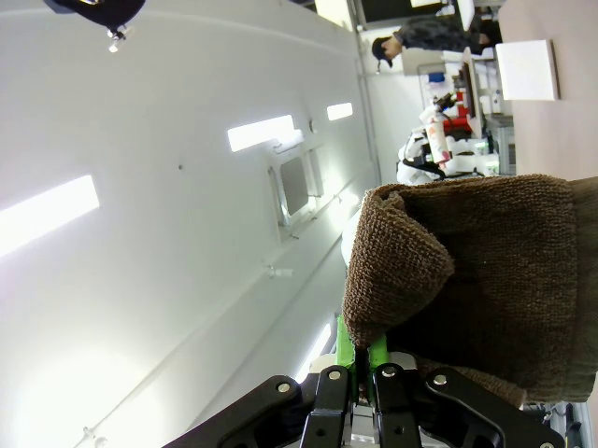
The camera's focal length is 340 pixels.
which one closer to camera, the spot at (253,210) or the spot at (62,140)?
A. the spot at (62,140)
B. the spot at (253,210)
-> A
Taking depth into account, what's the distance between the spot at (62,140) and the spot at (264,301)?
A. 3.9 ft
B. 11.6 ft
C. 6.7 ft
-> C
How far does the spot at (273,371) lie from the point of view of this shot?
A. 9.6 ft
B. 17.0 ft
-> A
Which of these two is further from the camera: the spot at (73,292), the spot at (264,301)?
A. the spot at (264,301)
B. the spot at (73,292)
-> A
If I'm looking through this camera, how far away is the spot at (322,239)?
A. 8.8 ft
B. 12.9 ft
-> B
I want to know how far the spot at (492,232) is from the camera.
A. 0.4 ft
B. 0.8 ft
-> A
